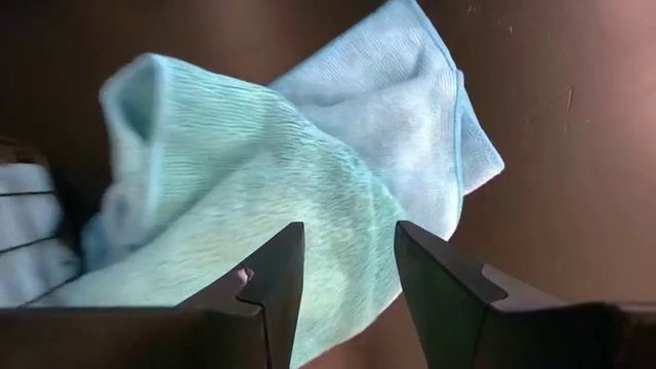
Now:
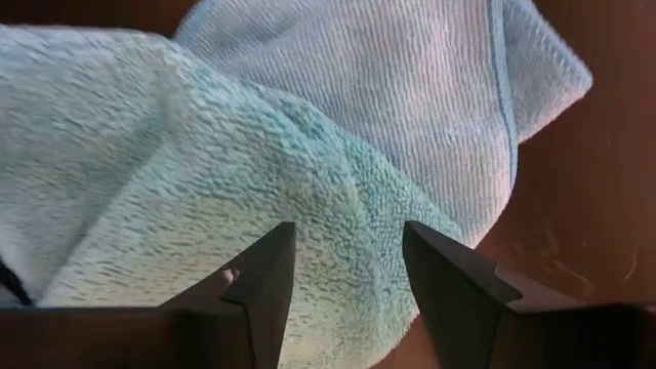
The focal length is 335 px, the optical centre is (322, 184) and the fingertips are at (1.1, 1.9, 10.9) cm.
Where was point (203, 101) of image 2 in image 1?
[300, 132]
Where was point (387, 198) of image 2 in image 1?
[386, 212]
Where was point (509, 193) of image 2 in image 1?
[456, 225]
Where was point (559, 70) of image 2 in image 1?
[488, 156]
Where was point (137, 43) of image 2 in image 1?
[266, 93]
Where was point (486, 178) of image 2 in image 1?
[443, 212]
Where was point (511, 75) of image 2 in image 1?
[462, 154]
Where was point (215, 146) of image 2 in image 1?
[298, 158]
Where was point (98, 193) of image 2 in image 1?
[213, 173]
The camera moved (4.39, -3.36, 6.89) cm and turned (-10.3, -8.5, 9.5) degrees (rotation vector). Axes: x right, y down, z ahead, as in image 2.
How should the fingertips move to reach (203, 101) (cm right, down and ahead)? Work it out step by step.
In image 1: (300, 132)
Lens distortion: small
With the camera's turn undone = (300, 132) rotated by (10.3, 8.5, -9.5) degrees = (336, 69)
Parallax in x = 336 - 203 = 133 px
Pixels from centre = 336 - 322 = 14 px
Depth = (focal length * move right - pixels from centre * move ahead) / parallax = (335 * 4.39 - 14 * 6.89) / 133 = (1470.65 - 96.46) / 133 = 1374.19 / 133 = 10.3 cm
Right of the camera = (x - centre x) * depth / focal length = (203 - 322) * 10.3 / 335 = -3.7 cm
Down from the camera = (y - centre y) * depth / focal length = (101 - 184) * 10.3 / 335 = -2.6 cm
Offset = (right, down, depth) - fingertips = (-3.7, -2.6, 10.3) - (1.1, 1.9, 10.9) = (-4.8, -4.5, -0.6) cm
Between the fingers? no
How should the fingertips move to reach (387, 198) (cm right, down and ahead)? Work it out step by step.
In image 1: (386, 212)
Lens distortion: small
With the camera's turn undone = (386, 212) rotated by (10.3, 8.5, -9.5) degrees = (439, 136)
Parallax in y = 136 - 198 = -62 px
Pixels from centre = 136 - 184 = -48 px
Depth = (focal length * move down - pixels from centre * move ahead) / parallax = (335 * (-3.36) - (-48) * 6.89) / (-62) = (-1125.6 - (-330.72)) / (-62) = -794.88 / (-62) = 12.8 cm
Right of the camera = (x - centre x) * depth / focal length = (387 - 322) * 12.8 / 335 = 2.5 cm
Down from the camera = (y - centre y) * depth / focal length = (198 - 184) * 12.8 / 335 = 0.5 cm
Offset = (right, down, depth) - fingertips = (2.5, 0.5, 12.8) - (1.1, 1.9, 10.9) = (1.4, -1.4, 1.9) cm
Between the fingers? no
